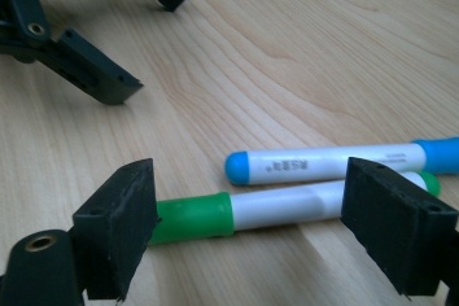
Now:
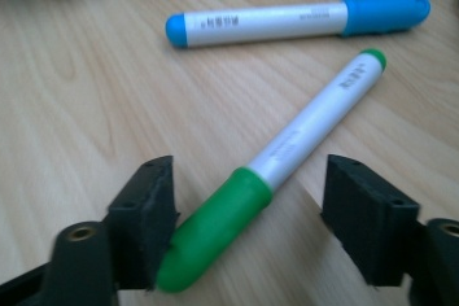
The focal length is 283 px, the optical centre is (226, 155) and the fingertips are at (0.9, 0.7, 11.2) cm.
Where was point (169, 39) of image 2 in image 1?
[227, 176]
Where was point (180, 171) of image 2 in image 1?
out of view
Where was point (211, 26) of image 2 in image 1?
[278, 170]
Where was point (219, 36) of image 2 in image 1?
[285, 179]
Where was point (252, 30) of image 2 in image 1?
[319, 172]
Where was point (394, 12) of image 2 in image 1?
out of view
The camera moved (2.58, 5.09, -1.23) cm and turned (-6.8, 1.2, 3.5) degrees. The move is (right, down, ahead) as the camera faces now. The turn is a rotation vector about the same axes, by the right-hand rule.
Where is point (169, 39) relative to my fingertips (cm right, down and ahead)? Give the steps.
Match in image 1: (227, 176)
Lens distortion: small
With the camera's turn undone = (227, 176) rotated by (6.8, -1.2, -3.5) degrees = (221, 142)
Disparity in y = 142 − 39 = 103 px
Pixels from centre = 142 − 155 = -13 px
Depth = (focal length × move down − pixels from centre × move ahead) ÷ disparity = (283 × 5.09 − (-13) × (-1.23)) ÷ 103 = (1440.47 − 15.99) ÷ 103 = 1424.48 ÷ 103 = 13.8 cm
Right of the camera = (x − centre x) × depth ÷ focal length = (169 − 226) × 13.8 ÷ 283 = -2.8 cm
Down from the camera = (y − centre y) × depth ÷ focal length = (39 − 155) × 13.8 ÷ 283 = -5.7 cm
From the fingertips = (right, down, depth) − fingertips = (-2.8, -5.7, 13.8) − (0.9, 0.7, 11.2) = (-3.7, -6.4, 2.6) cm
Between the fingers? no
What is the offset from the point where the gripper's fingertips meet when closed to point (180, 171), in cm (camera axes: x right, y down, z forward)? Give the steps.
Match in image 1: out of view, so can't triangulate
Depth ≈ 11.3 cm
Right of the camera = (x − centre x) × depth ÷ focal length = (180 − 226) × 11.3 ÷ 283 = -1.8 cm
Down from the camera = (y − centre y) × depth ÷ focal length = (171 − 155) × 11.3 ÷ 283 = 0.6 cm
From the fingertips = (right, down, depth) − fingertips = (-1.8, 0.6, 11.3) − (0.9, 0.7, 11.2) = (-2.7, -0.1, 0.1) cm
Between the fingers? maybe
